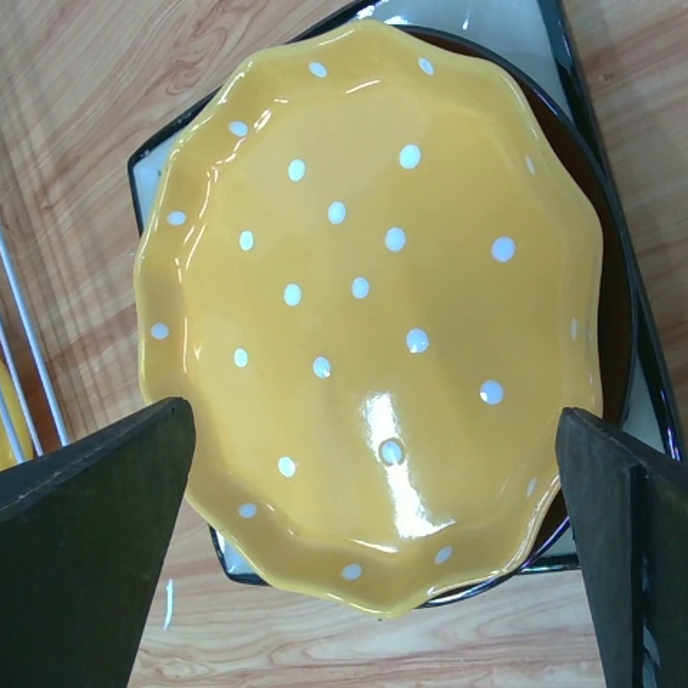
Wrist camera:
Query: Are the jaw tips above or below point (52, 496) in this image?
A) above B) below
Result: A) above
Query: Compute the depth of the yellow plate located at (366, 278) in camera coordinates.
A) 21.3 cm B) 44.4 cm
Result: A) 21.3 cm
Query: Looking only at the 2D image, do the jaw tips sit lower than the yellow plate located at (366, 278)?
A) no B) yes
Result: B) yes
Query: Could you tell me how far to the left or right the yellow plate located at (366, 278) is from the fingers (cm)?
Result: 0.5 cm left
